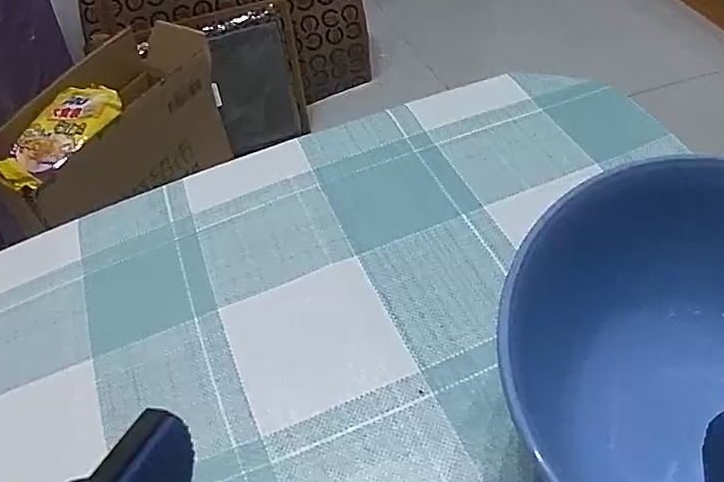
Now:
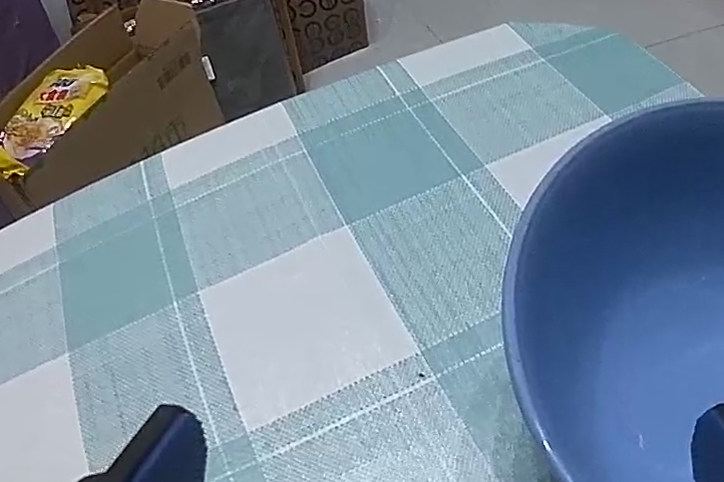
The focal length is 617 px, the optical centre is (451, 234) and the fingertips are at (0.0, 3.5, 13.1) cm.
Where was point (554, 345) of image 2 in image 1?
[543, 367]
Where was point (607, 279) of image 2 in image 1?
[590, 311]
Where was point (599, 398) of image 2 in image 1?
[580, 414]
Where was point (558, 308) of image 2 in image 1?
[548, 334]
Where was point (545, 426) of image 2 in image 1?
[536, 438]
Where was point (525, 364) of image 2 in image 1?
[517, 383]
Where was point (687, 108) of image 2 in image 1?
[673, 163]
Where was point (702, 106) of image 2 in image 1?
[687, 162]
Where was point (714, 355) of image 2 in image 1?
[686, 378]
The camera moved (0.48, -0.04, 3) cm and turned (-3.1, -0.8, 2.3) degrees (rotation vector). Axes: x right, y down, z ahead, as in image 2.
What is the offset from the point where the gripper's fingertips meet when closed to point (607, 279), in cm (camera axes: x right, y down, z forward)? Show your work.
Match in image 1: (590, 311)
Lens distortion: small
Without the rotation = (590, 311) rotated by (3.1, 0.8, -2.3) degrees = (601, 272)
Parallax in y = 272 - 279 = -7 px, too small to triangulate
Estimated depth ≈ 21.1 cm
Right of the camera ≈ 5.5 cm
Down from the camera ≈ 1.6 cm
From the fingertips = (right, down, depth) - fingertips = (5.5, 1.6, 21.1) - (0.0, 3.5, 13.1) = (5.5, -1.9, 8.0) cm
Between the fingers? no
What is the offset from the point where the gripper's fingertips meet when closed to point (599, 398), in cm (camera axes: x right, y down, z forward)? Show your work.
Match in image 1: (580, 414)
Lens distortion: too large to triangulate
Estimated depth ≈ 20.6 cm
Right of the camera ≈ 5.2 cm
Down from the camera ≈ 5.8 cm
From the fingertips = (right, down, depth) - fingertips = (5.2, 5.8, 20.6) - (0.0, 3.5, 13.1) = (5.2, 2.3, 7.5) cm
Between the fingers? no
